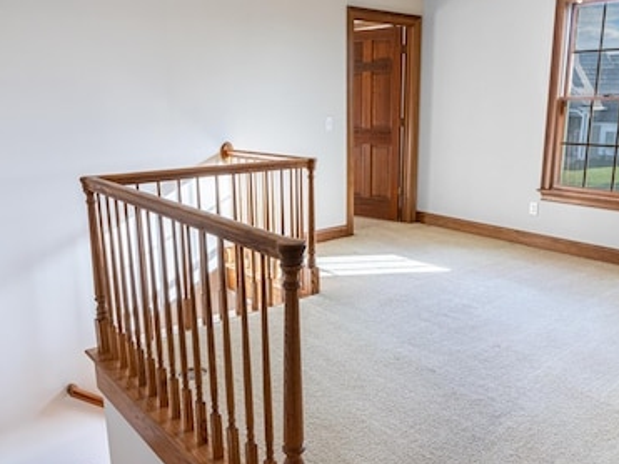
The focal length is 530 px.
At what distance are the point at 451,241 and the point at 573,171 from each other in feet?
3.95

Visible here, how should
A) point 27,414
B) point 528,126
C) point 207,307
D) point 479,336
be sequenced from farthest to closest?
point 528,126
point 27,414
point 479,336
point 207,307

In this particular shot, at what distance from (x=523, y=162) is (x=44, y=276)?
390 centimetres

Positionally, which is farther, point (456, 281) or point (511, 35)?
point (511, 35)

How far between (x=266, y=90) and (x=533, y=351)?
2927 mm

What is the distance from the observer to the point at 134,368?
8.35ft

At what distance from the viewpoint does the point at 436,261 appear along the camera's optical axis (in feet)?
14.2

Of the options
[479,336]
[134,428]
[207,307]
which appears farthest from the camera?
[479,336]

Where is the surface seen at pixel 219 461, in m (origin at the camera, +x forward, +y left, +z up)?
(1.91, 0.31, -0.82)

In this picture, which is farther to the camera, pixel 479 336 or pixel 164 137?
pixel 164 137

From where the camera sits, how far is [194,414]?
2087 millimetres

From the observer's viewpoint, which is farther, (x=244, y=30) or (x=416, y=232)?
(x=416, y=232)

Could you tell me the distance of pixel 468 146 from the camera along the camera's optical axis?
5.10 m

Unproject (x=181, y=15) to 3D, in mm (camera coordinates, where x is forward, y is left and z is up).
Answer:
(3928, 914, 1555)

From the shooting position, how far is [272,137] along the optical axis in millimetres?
4584

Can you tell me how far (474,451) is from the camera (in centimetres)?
198

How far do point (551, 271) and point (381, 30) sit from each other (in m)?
3.01

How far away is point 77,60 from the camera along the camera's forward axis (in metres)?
3.56

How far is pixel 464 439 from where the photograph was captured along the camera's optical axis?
6.72ft

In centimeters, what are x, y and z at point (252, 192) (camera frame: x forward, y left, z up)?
(365, 37, 26)

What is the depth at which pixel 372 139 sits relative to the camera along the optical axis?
5778mm

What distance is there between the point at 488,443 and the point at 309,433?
2.30 feet

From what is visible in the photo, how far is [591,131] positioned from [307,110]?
2380 mm
